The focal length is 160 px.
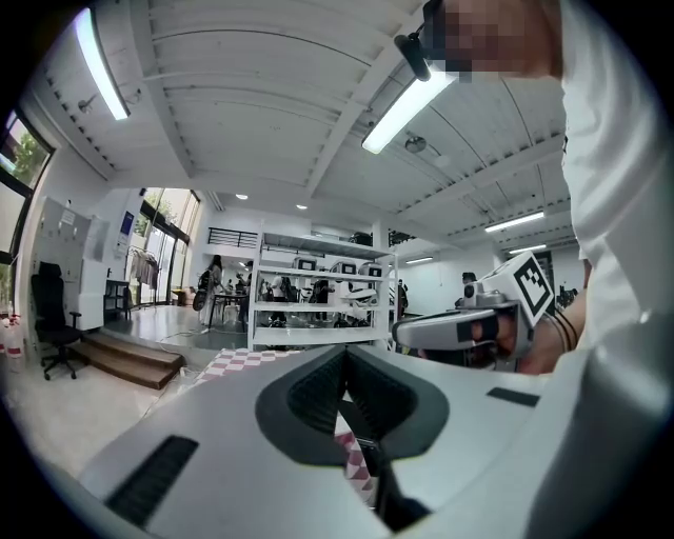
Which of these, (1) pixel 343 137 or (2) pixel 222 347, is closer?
(1) pixel 343 137

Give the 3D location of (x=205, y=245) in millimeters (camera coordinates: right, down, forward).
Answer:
(-6320, -1139, 6253)

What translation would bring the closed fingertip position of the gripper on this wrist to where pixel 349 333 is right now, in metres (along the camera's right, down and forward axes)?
(0.142, 0.888, 2.151)

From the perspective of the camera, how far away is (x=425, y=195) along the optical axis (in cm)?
244.7

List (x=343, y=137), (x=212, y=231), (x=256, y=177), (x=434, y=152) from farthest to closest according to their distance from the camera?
1. (x=212, y=231)
2. (x=256, y=177)
3. (x=434, y=152)
4. (x=343, y=137)

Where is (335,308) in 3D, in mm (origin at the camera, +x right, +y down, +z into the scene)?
(-44, 493, 1959)

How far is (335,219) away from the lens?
265.32 inches

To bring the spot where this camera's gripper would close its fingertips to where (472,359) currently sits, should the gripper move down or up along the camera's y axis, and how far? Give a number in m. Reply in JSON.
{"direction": "down", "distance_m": 0.063}

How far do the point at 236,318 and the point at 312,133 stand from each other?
402.2 centimetres

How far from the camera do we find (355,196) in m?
2.715

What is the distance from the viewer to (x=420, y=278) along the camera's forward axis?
558.3cm

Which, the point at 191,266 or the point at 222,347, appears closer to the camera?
the point at 222,347

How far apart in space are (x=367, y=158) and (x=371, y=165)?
0.494ft

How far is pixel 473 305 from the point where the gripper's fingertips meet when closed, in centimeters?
18.3

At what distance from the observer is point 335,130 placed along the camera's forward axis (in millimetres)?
1354

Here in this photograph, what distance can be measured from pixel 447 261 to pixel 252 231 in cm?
854.1

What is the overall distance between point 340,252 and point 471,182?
7.177ft

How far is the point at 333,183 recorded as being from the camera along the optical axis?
2.387 metres

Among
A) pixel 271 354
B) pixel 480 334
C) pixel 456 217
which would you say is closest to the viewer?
pixel 480 334

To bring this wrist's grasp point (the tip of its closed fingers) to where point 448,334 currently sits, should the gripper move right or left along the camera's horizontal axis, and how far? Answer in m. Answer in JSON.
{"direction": "right", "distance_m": 0.103}

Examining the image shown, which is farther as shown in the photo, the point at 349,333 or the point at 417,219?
the point at 417,219

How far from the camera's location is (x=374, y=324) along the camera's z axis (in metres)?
2.790

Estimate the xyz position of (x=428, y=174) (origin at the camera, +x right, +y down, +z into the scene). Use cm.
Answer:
(129.3, -139.0, 193.8)

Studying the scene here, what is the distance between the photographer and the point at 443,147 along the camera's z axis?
1.435 meters

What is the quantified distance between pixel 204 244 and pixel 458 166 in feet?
29.845

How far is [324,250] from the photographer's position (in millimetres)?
2405

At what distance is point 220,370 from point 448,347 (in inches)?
39.11
